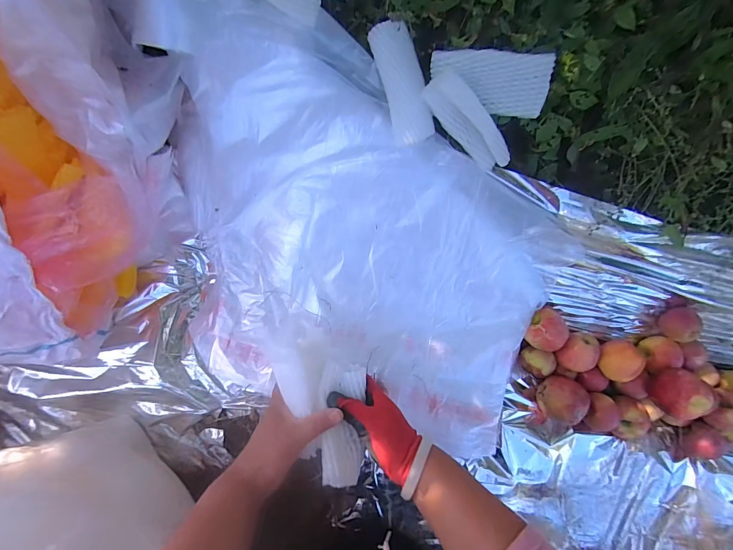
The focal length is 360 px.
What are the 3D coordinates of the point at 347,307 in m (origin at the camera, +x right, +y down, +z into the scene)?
(-0.034, 0.058, 0.642)

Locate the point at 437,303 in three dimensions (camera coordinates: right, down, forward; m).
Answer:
(0.129, 0.052, 0.645)

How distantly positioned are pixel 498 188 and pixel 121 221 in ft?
1.769

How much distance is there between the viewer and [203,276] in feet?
2.211

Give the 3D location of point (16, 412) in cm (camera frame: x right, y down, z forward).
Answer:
(-59.5, 23.4, 60.4)

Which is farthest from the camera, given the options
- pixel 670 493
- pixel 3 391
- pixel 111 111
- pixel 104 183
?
pixel 670 493

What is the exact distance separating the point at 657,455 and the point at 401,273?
0.605 metres

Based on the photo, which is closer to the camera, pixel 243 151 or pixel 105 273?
pixel 105 273

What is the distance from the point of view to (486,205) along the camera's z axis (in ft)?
1.842

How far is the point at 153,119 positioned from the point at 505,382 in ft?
2.290

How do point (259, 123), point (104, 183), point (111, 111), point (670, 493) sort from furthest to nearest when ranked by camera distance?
point (670, 493) → point (259, 123) → point (104, 183) → point (111, 111)

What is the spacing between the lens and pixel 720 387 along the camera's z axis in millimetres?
678

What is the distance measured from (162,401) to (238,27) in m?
0.585

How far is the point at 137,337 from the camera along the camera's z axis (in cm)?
62.3

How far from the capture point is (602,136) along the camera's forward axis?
1.562ft

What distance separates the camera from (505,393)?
0.655 meters

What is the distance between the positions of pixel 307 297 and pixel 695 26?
659 millimetres

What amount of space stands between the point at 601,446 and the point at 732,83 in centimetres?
60.1

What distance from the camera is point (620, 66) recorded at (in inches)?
17.58

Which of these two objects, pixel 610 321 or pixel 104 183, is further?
pixel 610 321

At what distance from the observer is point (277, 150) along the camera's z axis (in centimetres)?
56.4

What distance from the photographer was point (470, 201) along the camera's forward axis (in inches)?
22.21

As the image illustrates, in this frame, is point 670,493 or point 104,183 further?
point 670,493
